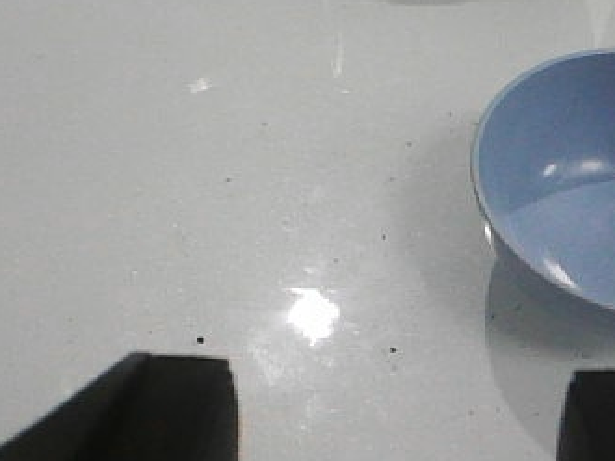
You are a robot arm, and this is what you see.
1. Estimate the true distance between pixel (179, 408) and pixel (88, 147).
roughly 35.4 cm
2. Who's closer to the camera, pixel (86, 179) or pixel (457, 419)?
pixel (457, 419)
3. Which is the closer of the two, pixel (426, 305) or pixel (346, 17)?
Pretty sure it's pixel (426, 305).
